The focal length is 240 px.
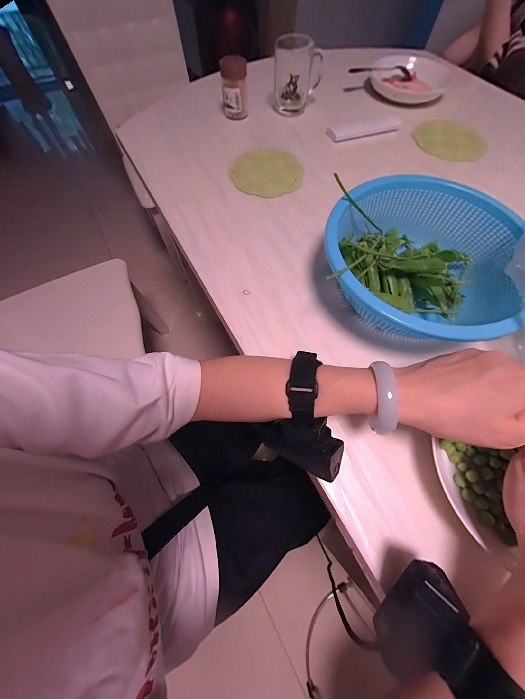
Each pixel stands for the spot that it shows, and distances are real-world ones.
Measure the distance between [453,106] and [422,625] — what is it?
110.8cm

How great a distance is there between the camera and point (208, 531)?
39.3cm

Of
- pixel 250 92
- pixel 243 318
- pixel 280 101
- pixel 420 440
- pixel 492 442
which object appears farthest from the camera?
pixel 250 92

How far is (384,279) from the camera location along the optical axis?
0.980ft

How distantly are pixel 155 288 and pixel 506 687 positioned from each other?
1.461 meters

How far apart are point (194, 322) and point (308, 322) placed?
114.5 centimetres

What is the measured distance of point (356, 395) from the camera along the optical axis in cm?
19.5

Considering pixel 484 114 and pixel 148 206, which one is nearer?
pixel 484 114

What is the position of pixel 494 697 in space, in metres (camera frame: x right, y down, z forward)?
(0.135, 0.203, 0.142)

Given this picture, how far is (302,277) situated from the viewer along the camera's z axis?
13.53 inches

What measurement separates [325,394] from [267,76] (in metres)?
0.905

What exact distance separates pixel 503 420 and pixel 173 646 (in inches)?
19.24

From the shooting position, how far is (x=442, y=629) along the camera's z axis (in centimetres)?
15.9

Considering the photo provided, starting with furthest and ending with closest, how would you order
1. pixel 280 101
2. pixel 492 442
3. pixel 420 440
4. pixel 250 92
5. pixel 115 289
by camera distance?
pixel 115 289
pixel 250 92
pixel 280 101
pixel 420 440
pixel 492 442

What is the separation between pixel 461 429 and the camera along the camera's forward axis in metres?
0.172

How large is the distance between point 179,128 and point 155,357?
67.3cm

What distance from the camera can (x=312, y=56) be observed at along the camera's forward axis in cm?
46.8

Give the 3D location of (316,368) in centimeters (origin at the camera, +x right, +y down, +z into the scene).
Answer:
(4.9, 1.7, 22.0)

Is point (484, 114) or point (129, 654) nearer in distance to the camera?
point (129, 654)

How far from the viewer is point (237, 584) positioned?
40.2cm

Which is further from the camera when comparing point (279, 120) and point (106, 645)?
point (279, 120)

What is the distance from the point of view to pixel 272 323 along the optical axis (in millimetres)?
315

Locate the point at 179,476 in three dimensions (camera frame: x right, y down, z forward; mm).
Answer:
(-143, 218, 420)
